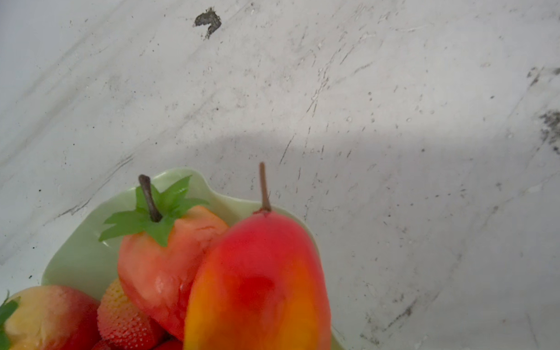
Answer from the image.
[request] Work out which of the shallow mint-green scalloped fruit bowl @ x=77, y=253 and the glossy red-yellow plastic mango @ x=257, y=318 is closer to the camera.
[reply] The glossy red-yellow plastic mango.
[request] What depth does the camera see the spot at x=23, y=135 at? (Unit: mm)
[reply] About 383 mm.
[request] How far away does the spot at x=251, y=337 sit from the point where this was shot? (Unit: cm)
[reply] About 8 cm.
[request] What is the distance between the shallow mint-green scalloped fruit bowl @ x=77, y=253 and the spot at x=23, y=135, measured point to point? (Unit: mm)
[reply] About 284 mm.
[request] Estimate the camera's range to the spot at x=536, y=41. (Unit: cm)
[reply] About 16 cm.
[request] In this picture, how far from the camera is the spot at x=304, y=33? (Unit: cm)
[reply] About 23 cm.
